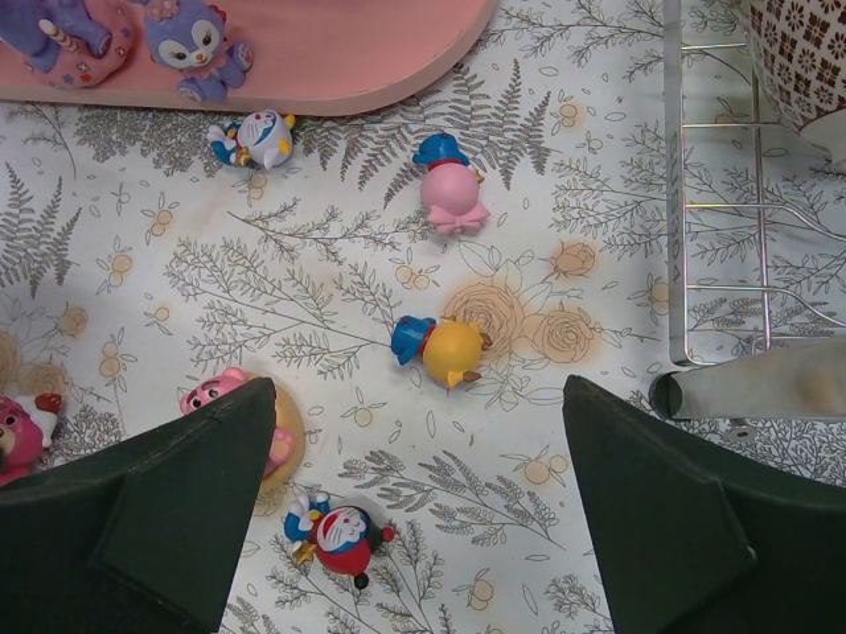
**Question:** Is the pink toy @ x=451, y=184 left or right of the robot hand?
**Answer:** right

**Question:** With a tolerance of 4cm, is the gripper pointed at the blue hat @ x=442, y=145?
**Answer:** yes

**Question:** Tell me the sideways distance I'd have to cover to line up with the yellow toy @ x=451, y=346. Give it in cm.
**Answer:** right 1.4cm

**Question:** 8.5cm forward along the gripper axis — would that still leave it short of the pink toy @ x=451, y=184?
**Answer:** yes

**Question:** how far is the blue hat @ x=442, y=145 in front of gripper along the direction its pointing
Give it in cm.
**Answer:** 15.7cm

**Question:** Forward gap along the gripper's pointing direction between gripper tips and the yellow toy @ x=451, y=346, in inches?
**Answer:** 2.5in

